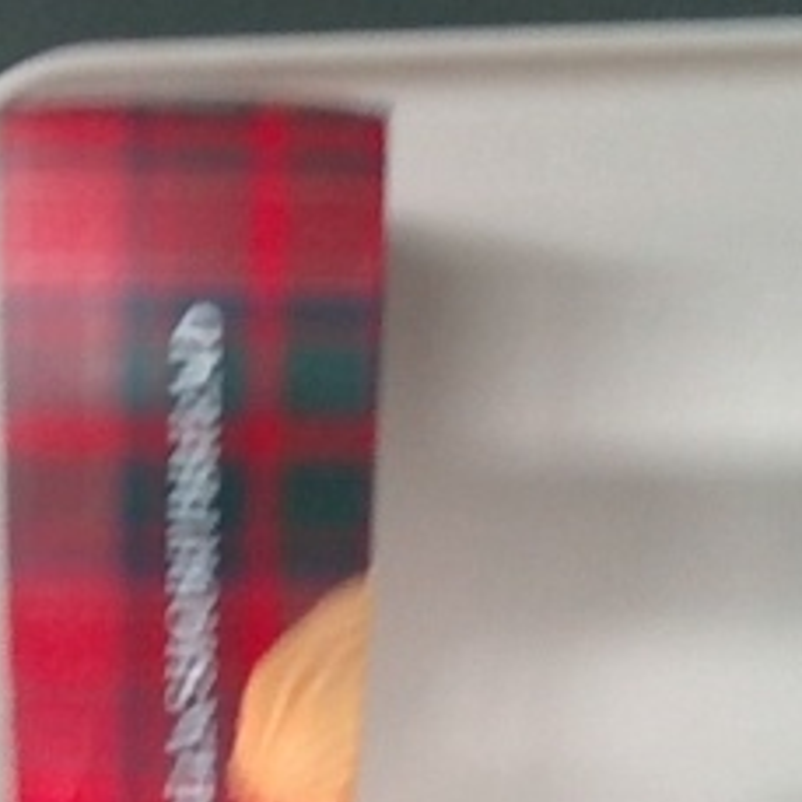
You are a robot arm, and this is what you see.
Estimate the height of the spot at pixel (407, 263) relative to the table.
0.0 inches

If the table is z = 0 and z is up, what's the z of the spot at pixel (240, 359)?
4.1 inches

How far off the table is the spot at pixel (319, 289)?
4.0 inches

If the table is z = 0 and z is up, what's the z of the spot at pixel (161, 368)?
4.1 inches

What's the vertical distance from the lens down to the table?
9.7 inches

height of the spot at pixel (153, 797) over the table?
4.1 inches

